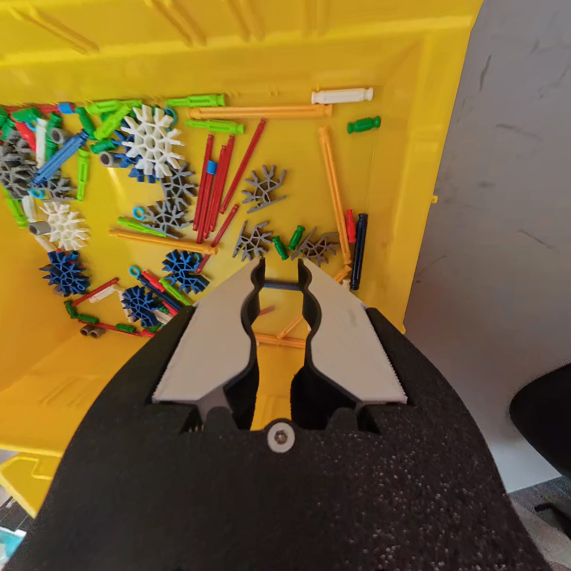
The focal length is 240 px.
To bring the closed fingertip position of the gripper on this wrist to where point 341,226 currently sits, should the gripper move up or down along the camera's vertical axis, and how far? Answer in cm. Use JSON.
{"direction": "up", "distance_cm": 2.5}

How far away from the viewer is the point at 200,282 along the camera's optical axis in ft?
0.610

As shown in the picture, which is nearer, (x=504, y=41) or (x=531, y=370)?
(x=504, y=41)

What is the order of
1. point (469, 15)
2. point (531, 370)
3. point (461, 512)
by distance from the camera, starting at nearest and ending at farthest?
1. point (461, 512)
2. point (469, 15)
3. point (531, 370)

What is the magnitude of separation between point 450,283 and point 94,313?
308mm

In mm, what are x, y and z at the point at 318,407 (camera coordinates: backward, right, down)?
(-75, 10, 38)

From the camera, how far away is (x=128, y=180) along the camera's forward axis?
0.168 meters

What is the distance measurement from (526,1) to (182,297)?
0.861ft

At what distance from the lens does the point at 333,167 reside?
0.147 meters

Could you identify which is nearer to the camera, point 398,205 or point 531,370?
point 398,205

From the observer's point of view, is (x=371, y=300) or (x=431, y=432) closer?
(x=431, y=432)

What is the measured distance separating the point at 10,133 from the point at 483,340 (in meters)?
0.375

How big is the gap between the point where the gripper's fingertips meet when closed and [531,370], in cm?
22.5

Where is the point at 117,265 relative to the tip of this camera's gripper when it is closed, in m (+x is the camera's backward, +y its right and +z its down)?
(-0.047, -0.140, -0.003)

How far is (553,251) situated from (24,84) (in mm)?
328

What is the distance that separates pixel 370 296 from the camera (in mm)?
154

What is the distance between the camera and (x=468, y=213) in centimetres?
15.5

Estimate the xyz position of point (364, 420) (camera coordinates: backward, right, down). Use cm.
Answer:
(-6.3, 2.1, 3.6)

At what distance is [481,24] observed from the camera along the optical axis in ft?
0.391

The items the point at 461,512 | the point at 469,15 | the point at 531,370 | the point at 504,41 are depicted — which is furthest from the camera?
the point at 531,370

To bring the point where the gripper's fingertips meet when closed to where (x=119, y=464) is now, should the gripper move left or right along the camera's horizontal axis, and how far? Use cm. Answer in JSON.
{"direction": "left", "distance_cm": 3.5}

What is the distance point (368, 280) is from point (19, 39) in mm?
194

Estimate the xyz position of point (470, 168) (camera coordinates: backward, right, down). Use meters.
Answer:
(-0.145, 0.112, -0.071)

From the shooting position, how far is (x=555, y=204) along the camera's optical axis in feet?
0.483

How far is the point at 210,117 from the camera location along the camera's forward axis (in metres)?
0.144

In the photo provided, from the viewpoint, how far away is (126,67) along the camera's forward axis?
0.364 feet

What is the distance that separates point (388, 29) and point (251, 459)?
0.463 ft
